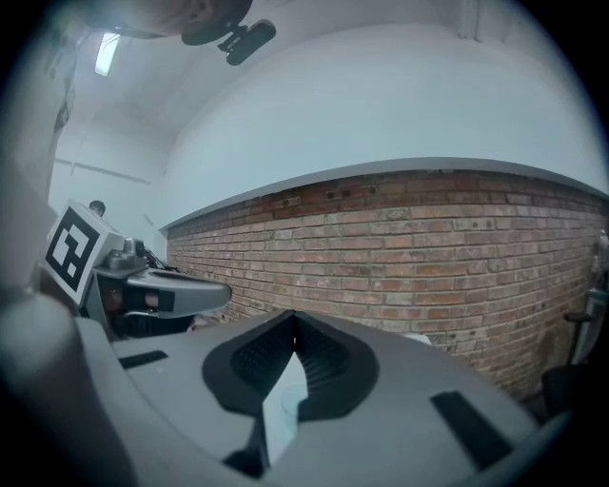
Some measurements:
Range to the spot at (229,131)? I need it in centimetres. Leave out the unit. 85.4
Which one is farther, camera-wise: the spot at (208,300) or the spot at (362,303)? spot at (362,303)
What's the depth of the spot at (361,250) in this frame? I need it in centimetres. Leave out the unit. 57.8
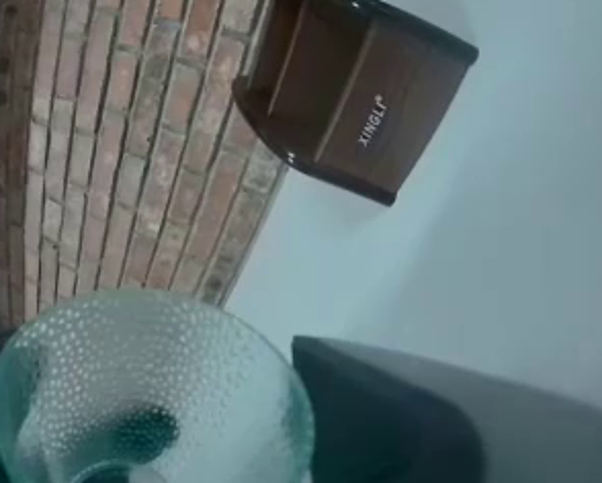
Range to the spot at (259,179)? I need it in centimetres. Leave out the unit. 54.6
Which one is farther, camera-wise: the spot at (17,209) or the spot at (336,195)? spot at (17,209)
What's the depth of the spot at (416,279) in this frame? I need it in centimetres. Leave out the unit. 16.6
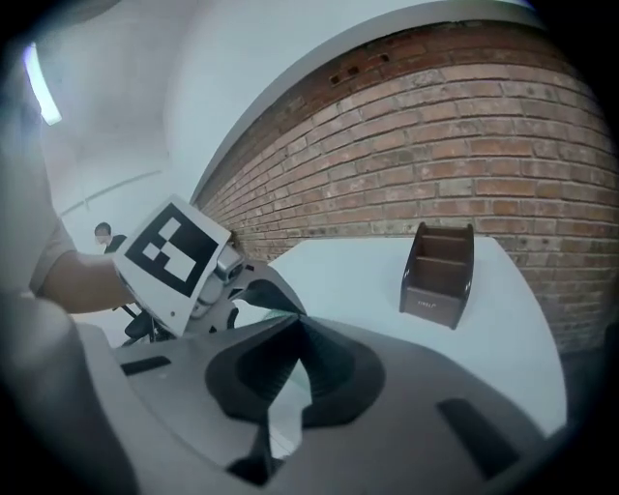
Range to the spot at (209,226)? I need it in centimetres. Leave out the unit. 11.4
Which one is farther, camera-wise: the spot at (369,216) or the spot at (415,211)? spot at (369,216)
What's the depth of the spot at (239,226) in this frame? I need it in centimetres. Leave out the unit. 122.1
